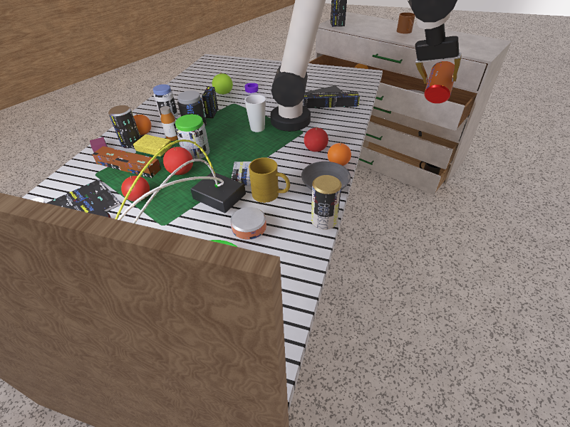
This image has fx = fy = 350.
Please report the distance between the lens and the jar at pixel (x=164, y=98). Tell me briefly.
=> 120.5 centimetres, roughly.
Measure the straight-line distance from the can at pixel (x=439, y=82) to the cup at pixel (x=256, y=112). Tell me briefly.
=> About 56.1 centimetres, straight-line.
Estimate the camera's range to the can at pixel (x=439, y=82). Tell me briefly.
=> Around 104.2 centimetres.
